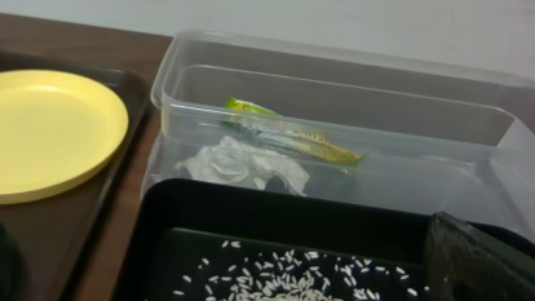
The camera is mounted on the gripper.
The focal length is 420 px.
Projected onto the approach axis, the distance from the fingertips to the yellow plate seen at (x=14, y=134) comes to two hundred fifty-four millimetres.
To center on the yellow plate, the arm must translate left.
